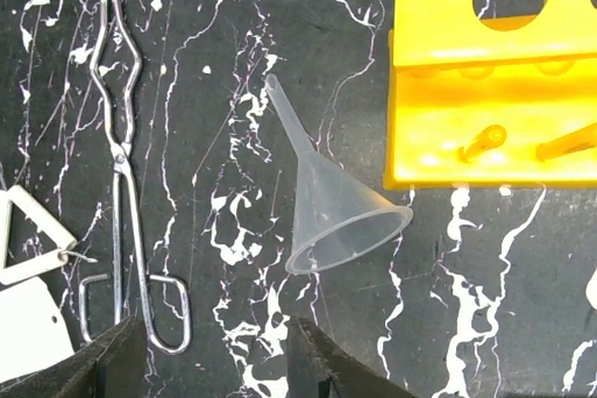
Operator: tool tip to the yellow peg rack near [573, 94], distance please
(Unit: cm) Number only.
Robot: 19.3
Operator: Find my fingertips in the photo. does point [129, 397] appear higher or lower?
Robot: lower
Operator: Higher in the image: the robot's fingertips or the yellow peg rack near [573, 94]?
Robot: the yellow peg rack near [573, 94]
